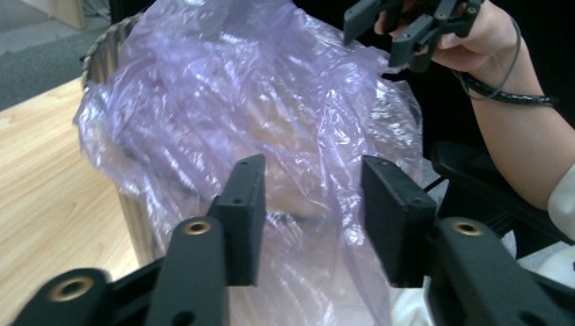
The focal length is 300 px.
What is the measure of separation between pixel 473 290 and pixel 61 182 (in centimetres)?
44.6

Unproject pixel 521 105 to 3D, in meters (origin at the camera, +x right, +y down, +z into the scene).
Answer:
(0.279, -0.069, 0.348)

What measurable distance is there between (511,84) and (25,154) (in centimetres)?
60.4

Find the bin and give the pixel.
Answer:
(107,55)

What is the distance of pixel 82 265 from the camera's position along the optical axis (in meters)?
0.311

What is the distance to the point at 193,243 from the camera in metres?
0.062

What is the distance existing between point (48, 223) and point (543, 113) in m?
0.590

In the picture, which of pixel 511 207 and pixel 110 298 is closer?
pixel 110 298

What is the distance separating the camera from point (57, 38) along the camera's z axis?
157.6cm

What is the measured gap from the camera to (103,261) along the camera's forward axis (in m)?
0.320

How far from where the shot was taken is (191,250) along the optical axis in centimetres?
6.0

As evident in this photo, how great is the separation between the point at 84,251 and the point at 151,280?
12.97 inches

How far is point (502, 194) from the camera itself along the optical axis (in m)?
0.425

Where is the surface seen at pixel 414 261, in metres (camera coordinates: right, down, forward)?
(0.034, 0.026, 0.078)

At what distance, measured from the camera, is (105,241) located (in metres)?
0.334

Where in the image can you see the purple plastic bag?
[271, 102]

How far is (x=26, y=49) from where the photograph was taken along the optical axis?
1.448m

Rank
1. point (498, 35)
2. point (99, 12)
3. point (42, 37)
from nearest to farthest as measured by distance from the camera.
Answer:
1. point (498, 35)
2. point (42, 37)
3. point (99, 12)

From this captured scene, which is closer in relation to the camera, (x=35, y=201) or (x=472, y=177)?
(x=35, y=201)
